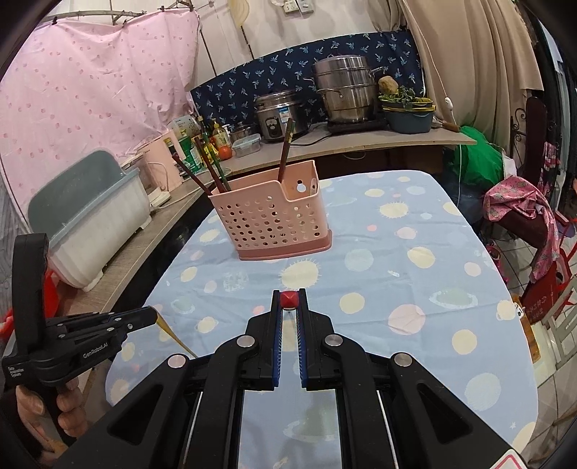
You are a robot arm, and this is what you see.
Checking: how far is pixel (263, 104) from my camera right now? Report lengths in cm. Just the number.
95.6
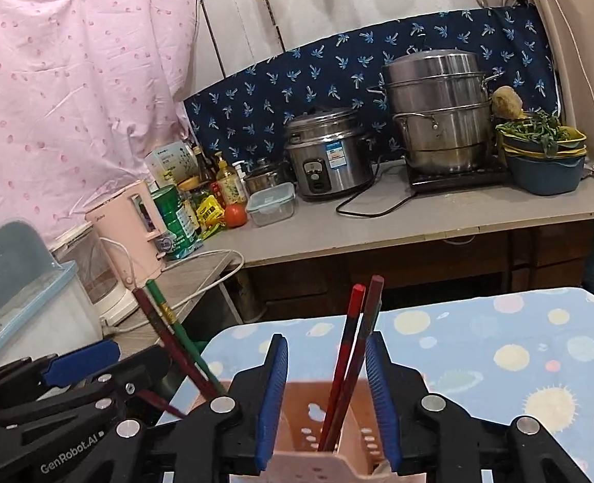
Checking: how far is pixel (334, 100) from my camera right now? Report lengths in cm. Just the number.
108.3
